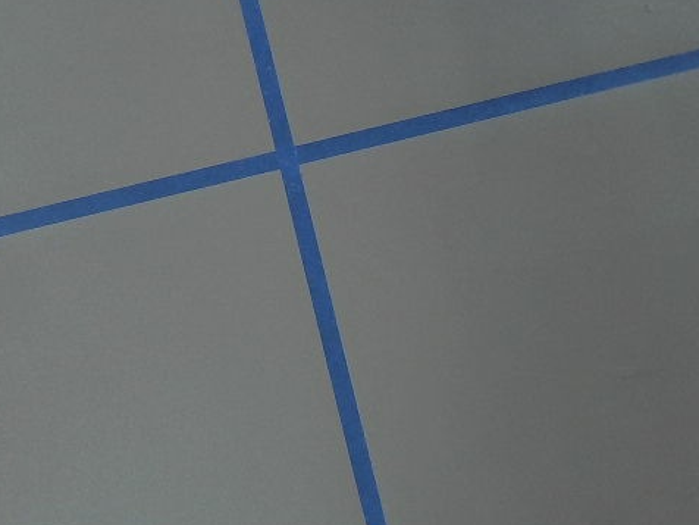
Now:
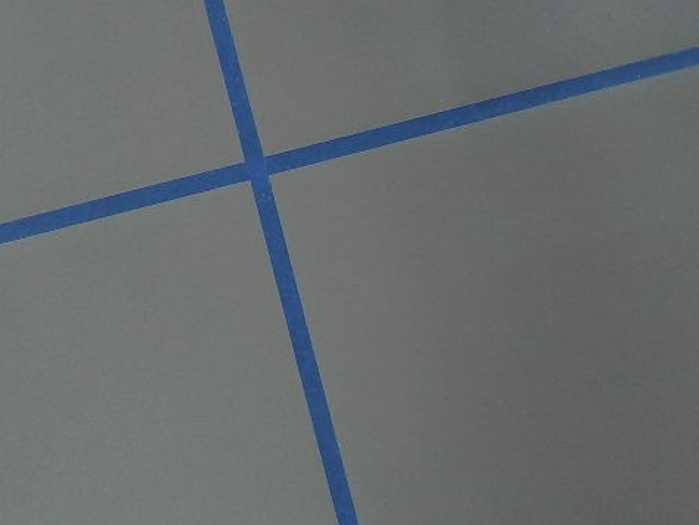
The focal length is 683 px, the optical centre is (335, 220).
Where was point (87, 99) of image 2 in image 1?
[118, 85]
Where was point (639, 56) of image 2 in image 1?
[677, 49]
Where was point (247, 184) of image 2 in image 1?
[277, 173]
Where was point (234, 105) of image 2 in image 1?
[265, 93]
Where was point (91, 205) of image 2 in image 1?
[121, 191]
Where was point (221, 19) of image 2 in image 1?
[253, 7]
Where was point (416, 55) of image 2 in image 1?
[449, 45]
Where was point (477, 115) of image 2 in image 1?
[511, 107]
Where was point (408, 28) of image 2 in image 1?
[442, 18]
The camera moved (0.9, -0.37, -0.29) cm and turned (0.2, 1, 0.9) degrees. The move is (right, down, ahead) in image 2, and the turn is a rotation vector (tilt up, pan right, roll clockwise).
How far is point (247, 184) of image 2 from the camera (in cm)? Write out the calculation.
In image 1: (277, 173)
Lens distortion: small
With the camera's turn undone = (277, 173) rotated by (-0.2, -1, -0.9) degrees = (264, 176)
Parallax in x = 264 - 247 = 17 px
Pixels from centre = 264 - 335 = -71 px
Depth = (focal length × move right - pixels from centre × move ahead) / parallax = (683 × 0.9 - (-71) × (-0.29)) / 17 = (614.7 - 20.59) / 17 = 594.11 / 17 = 34.9 cm
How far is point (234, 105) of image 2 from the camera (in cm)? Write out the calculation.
In image 1: (265, 93)
Lens distortion: small
With the camera's turn undone = (265, 93) rotated by (-0.2, -1, -0.9) degrees = (251, 96)
Parallax in x = 251 - 234 = 17 px
Pixels from centre = 251 - 335 = -84 px
Depth = (focal length × move right - pixels from centre × move ahead) / parallax = (683 × 0.9 - (-84) × (-0.29)) / 17 = (614.7 - 24.36) / 17 = 590.34 / 17 = 34.7 cm
